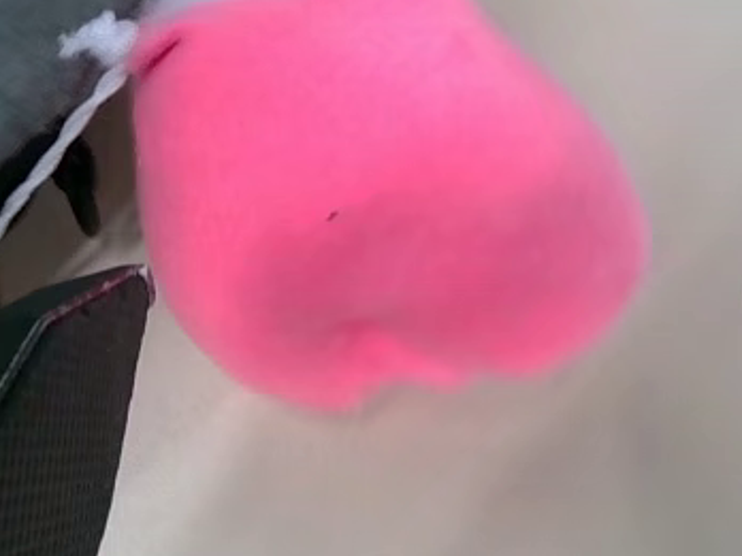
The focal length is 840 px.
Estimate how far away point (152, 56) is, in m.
0.132
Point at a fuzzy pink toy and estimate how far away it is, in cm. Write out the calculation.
Pixel: (380, 171)
Edge pixels: (178, 320), (504, 38)
Size in pixels = sqrt((504 - 178)^2 + (320 - 38)^2) = 431 px
Actual size ≈ 6.6 cm
Distance = focal length * actual size / size in pixels = 840 * 6.6 / 431 = 12.9 cm
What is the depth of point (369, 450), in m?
0.156
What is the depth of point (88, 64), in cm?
13.5
